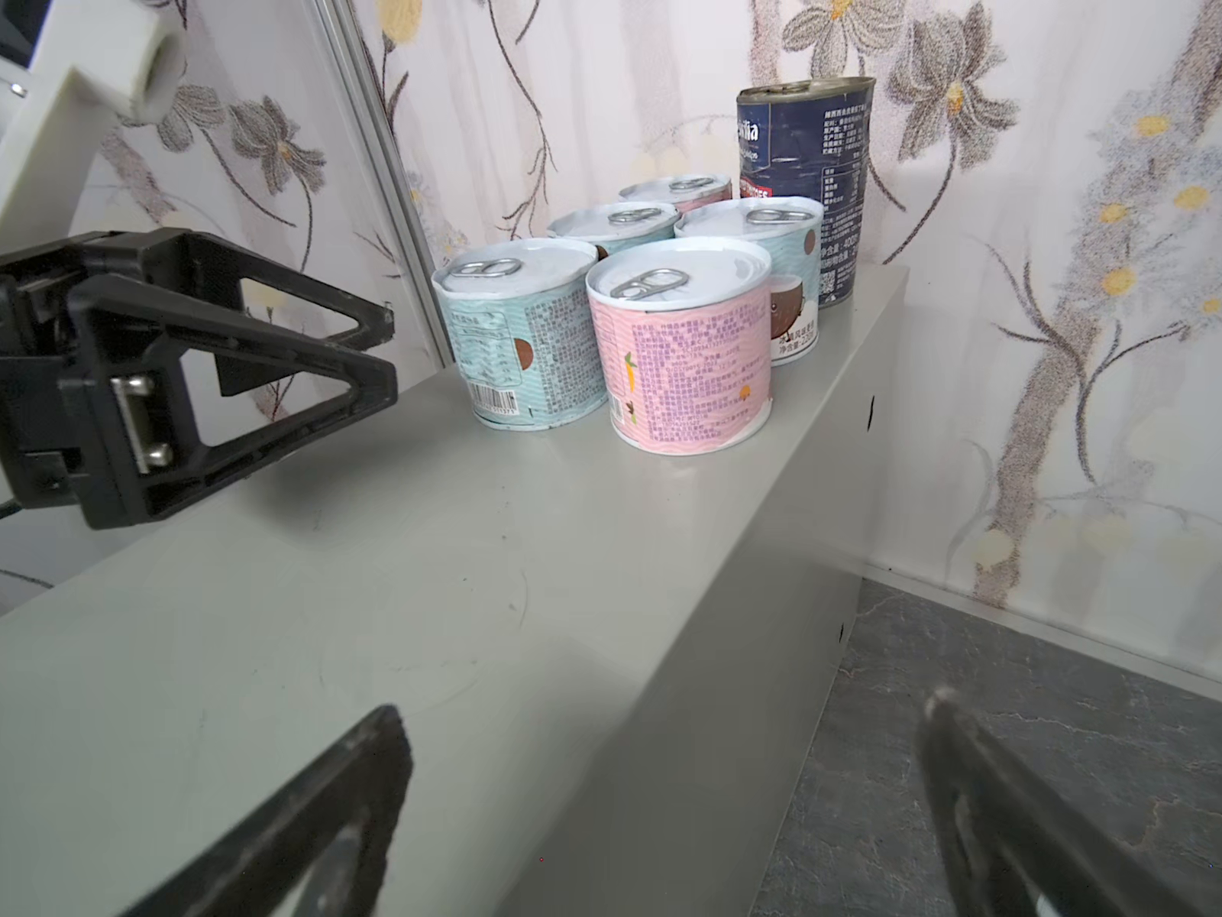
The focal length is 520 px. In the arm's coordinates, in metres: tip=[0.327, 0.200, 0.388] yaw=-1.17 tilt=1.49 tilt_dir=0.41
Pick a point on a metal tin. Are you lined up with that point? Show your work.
Metal tin: pixel (680, 297)
Spot straight below the gripper: (672, 825)
Error right in the image ≈ 0.013 m
Error up in the image ≈ 0.134 m
Image right, in the arm's axes = (cos(yaw), sin(yaw)) = (cos(-1.17), sin(-1.17)) = (0.390, -0.921)
Image up, in the arm's axes = (-sin(yaw), cos(yaw)) = (0.921, 0.390)
Move = error right × image right + error up × image up = 0.013 × (0.390, -0.921) + 0.134 × (0.921, 0.390) = (0.128, 0.040) m
Target = tip + move = (0.327, 0.200) + (0.128, 0.040) = (0.455, 0.240) m
Length of the move = √(0.128² + 0.040²) = 0.134 m
Lined up (within 0.02 m)? 0.134 ≥ 0.02, so no
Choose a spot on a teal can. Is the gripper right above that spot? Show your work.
Teal can: pixel (624, 224)
Spot straight below the gripper: (672, 825)
Error right in the image ≈ -0.012 m
Error up in the image ≈ 0.253 m
Image right, in the arm's axes = (cos(yaw), sin(yaw)) = (cos(-1.17), sin(-1.17)) = (0.390, -0.921)
Image up, in the arm's axes = (-sin(yaw), cos(yaw)) = (0.921, 0.390)
Move = error right × image right + error up × image up = -0.012 × (0.390, -0.921) + 0.253 × (0.921, 0.390) = (0.228, 0.110) m
Target = tip + move = (0.327, 0.200) + (0.228, 0.110) = (0.555, 0.310) m
Length of the move = √(0.228² + 0.110²) = 0.253 m
Lined up (within 0.02 m)? 0.253 ≥ 0.02, so no
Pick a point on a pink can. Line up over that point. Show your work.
Pink can: pixel (696, 186)
Spot straight below the gripper: (672, 825)
Error right in the image ≈ 0.033 m
Error up in the image ≈ 0.328 m
Image right, in the arm's axes = (cos(yaw), sin(yaw)) = (cos(-1.17), sin(-1.17)) = (0.390, -0.921)
Image up, in the arm's axes = (-sin(yaw), cos(yaw)) = (0.921, 0.390)
Move = error right × image right + error up × image up = 0.033 × (0.390, -0.921) + 0.328 × (0.921, 0.390) = (0.315, 0.098) m
Target = tip + move = (0.327, 0.200) + (0.315, 0.098) = (0.642, 0.298) m
Length of the move = √(0.315² + 0.098²) = 0.330 m
Lined up already (within 0.02 m)? 0.330 ≥ 0.02, so no
